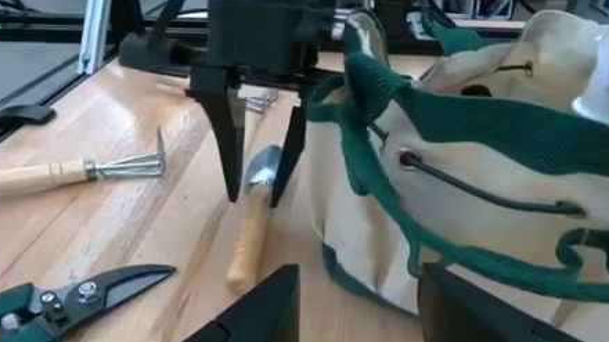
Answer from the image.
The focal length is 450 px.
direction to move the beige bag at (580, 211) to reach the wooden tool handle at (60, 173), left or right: left
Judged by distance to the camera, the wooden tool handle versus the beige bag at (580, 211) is farther.
